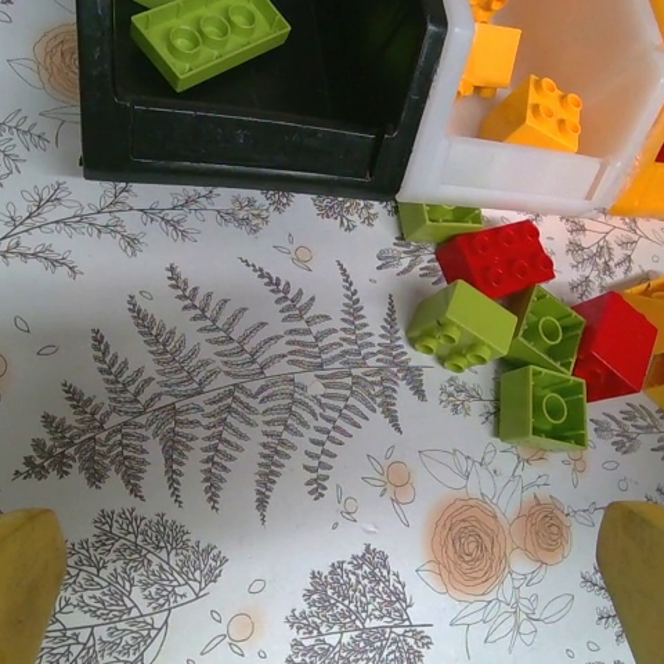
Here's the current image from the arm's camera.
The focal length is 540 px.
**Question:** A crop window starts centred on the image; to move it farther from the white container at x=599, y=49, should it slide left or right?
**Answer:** left

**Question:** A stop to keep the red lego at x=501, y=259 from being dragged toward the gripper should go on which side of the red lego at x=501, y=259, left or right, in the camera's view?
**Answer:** left

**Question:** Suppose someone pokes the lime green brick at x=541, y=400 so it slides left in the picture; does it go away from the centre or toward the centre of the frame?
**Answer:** toward the centre

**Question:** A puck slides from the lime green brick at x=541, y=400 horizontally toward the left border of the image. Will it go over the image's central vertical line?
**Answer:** yes

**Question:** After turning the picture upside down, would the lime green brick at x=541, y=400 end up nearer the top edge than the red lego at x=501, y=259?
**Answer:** yes

